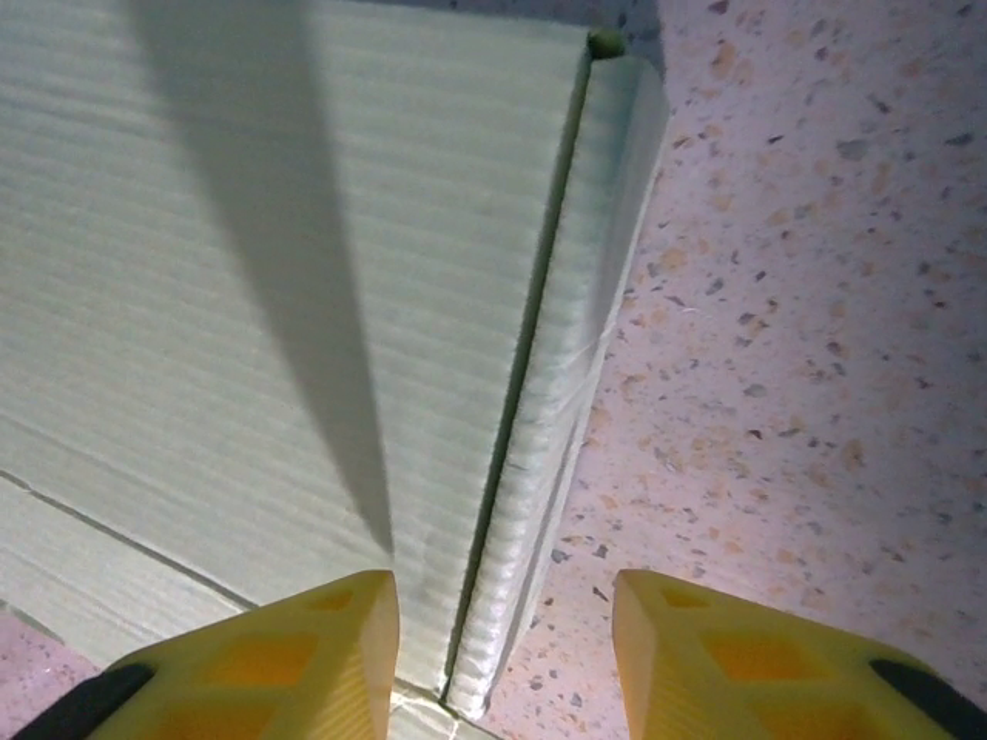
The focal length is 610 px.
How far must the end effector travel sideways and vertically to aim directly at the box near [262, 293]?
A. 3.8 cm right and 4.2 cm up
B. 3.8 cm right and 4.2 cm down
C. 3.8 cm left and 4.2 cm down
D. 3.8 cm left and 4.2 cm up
D
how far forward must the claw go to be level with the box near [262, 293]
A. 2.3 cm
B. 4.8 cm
A
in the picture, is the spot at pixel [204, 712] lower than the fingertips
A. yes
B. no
A
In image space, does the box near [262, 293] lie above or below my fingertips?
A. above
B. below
A
